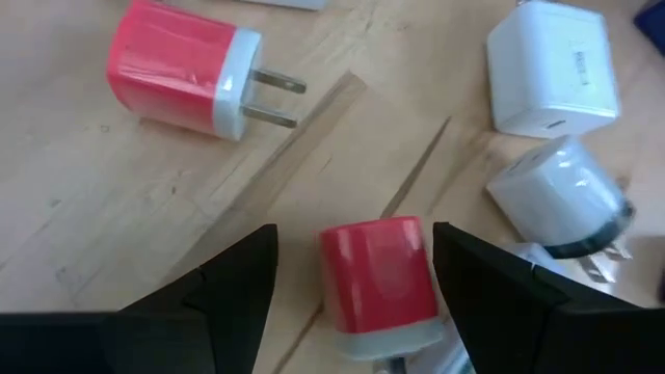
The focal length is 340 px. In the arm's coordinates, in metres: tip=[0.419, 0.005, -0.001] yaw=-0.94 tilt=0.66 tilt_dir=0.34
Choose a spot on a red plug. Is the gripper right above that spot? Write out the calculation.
Red plug: at (379, 283)
Spot straight below the gripper: (363, 243)
Offset right in the picture ≈ -0.002 m
Offset up in the picture ≈ -0.012 m
Picture right, in the arm's axes = (cos(yaw), sin(yaw)) = (cos(-0.94), sin(-0.94)) = (0.590, -0.808)
Picture up, in the arm's axes = (-sin(yaw), cos(yaw)) = (0.808, 0.590)
Move = offset right × picture right + offset up × picture up = -0.002 × (0.590, -0.808) + (-0.012) × (0.808, 0.590) = (-0.011, -0.005) m
Target = tip + move = (0.419, 0.005) + (-0.011, -0.005) = (0.408, 0.000) m
Distance to move = √((-0.011)² + (-0.005)²) = 0.012 m
Lined up (within 0.02 m)? 0.012 < 0.02, so yes
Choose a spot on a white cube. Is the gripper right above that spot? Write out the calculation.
White cube: at (554, 68)
Spot straight below the gripper: (363, 243)
Offset right in the picture ≈ 0.067 m
Offset up in the picture ≈ 0.061 m
Picture right, in the arm's axes = (cos(yaw), sin(yaw)) = (cos(-0.94), sin(-0.94)) = (0.590, -0.808)
Picture up, in the arm's axes = (-sin(yaw), cos(yaw)) = (0.808, 0.590)
Move = offset right × picture right + offset up × picture up = 0.067 × (0.590, -0.808) + 0.061 × (0.808, 0.590) = (0.089, -0.018) m
Target = tip + move = (0.419, 0.005) + (0.089, -0.018) = (0.508, -0.013) m
Distance to move = √(0.089² + (-0.018)²) = 0.091 m
Lined up (within 0.02 m)? 0.091 ≥ 0.02, so no
